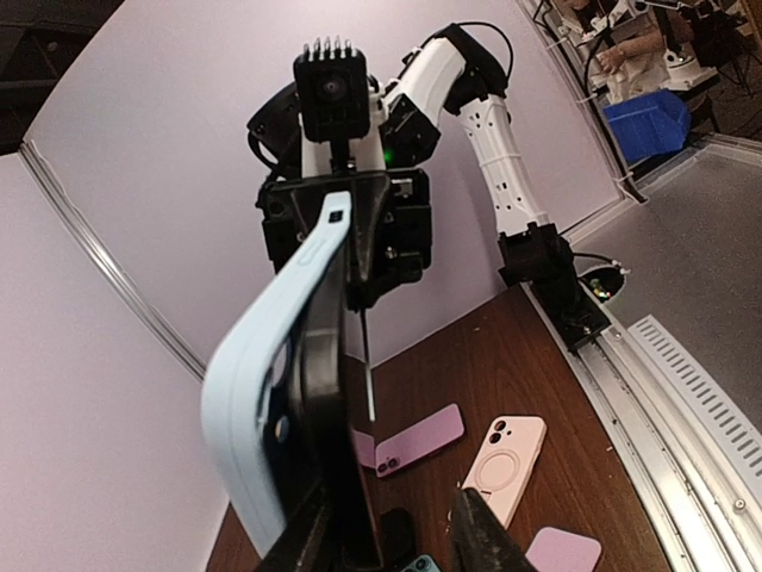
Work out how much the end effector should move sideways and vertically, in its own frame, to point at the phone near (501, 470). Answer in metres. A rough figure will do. 0.12 right; 0.26 down
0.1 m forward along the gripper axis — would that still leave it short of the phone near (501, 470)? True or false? True
